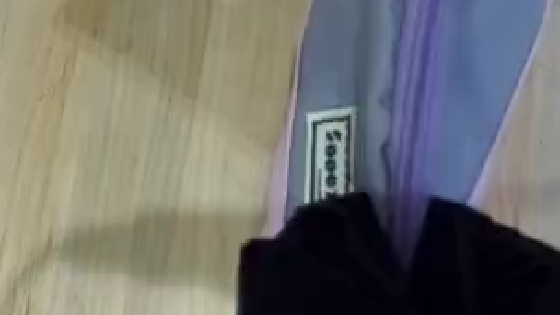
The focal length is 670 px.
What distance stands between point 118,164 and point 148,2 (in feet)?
0.243

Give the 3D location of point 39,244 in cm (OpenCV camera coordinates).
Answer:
(-10.1, 3.6, 27.5)

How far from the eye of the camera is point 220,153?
0.922 ft

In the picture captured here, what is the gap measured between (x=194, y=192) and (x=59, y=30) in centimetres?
9.6

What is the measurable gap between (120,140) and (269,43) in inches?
3.02

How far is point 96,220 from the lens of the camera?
0.276 m

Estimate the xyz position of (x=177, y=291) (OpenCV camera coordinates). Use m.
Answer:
(-0.042, 0.055, 0.270)

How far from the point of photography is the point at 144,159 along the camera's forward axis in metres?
0.281

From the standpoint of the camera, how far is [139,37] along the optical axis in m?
0.292

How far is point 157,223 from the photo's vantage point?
0.276m

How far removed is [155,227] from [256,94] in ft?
0.231

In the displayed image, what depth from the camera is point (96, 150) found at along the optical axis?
0.282 m

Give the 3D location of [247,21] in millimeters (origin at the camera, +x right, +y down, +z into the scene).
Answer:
(-14, -59, 292)

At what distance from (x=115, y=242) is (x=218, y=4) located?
11.2 centimetres

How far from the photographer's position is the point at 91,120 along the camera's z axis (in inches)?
11.21

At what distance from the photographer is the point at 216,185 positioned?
0.278 metres

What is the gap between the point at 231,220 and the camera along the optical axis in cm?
27.6
